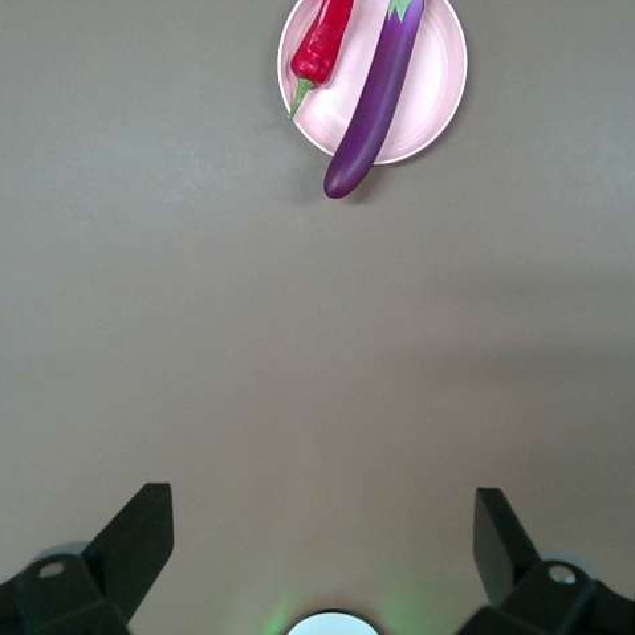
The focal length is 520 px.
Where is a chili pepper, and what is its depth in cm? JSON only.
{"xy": [313, 64], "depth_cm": 51.9}
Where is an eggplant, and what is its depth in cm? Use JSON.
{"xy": [362, 141], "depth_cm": 51.5}
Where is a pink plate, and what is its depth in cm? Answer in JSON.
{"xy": [436, 77], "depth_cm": 55.2}
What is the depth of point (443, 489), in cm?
65.9
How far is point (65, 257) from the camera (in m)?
0.603
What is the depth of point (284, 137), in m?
0.574
